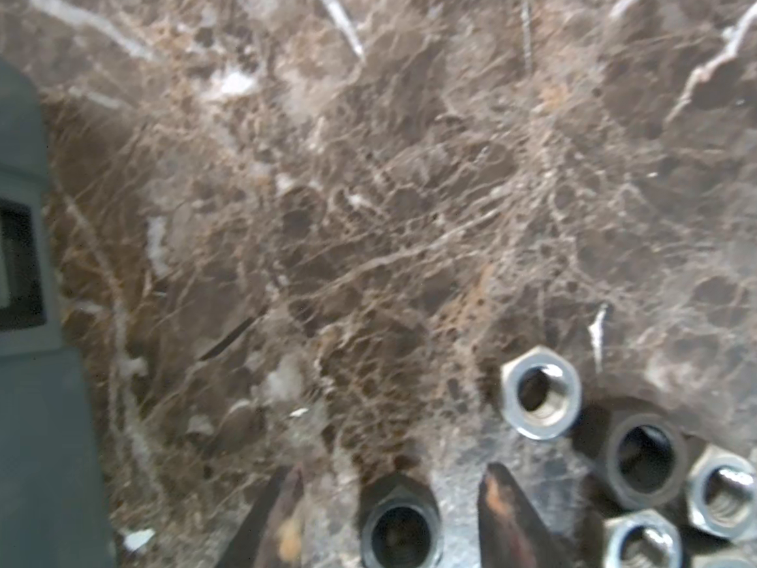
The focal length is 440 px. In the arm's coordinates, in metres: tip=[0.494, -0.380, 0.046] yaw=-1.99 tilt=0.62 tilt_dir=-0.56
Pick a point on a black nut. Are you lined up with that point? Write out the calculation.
Black nut: pixel (402, 534)
Going straight down, the gripper lands at: (382, 448)
Error right in the image ~ 0.005 m
Error up in the image ~ -0.019 m
Image right, in the arm's axes = (cos(yaw), sin(yaw)) = (cos(-1.99), sin(-1.99)) = (-0.407, -0.913)
Image up, in the arm's axes = (-sin(yaw), cos(yaw)) = (0.913, -0.407)
Move = error right * image right + error up * image up = 0.005 * (-0.407, -0.913) + (-0.019) * (0.913, -0.407) = (-0.019, 0.003) m
Goal = tip + move = (0.494, -0.380) + (-0.019, 0.003) = (0.475, -0.377) m
Length of the move = sqrt((-0.019)**2 + 0.003**2) = 0.019 m
Lined up (within 0.02 m)? 0.019 < 0.02, so yes
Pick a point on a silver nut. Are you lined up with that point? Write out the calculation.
Silver nut: pixel (541, 390)
Going straight down, the gripper lands at: (382, 448)
Error right in the image ~ 0.045 m
Error up in the image ~ 0.014 m
Image right, in the arm's axes = (cos(yaw), sin(yaw)) = (cos(-1.99), sin(-1.99)) = (-0.407, -0.913)
Image up, in the arm's axes = (-sin(yaw), cos(yaw)) = (0.913, -0.407)
Move = error right * image right + error up * image up = 0.045 * (-0.407, -0.913) + 0.014 * (0.913, -0.407) = (-0.006, -0.047) m
Goal = tip + move = (0.494, -0.380) + (-0.006, -0.047) = (0.488, -0.427) m
Length of the move = sqrt((-0.006)**2 + (-0.047)**2) = 0.047 m
Lined up (within 0.02 m)? 0.047 >= 0.02, so no
